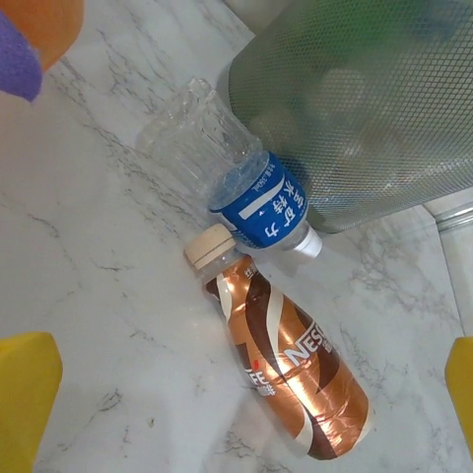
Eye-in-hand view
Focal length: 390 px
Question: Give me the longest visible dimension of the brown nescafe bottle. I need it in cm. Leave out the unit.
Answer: 16.2

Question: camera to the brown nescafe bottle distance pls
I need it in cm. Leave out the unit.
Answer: 23.5

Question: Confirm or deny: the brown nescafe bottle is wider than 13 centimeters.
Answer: nope

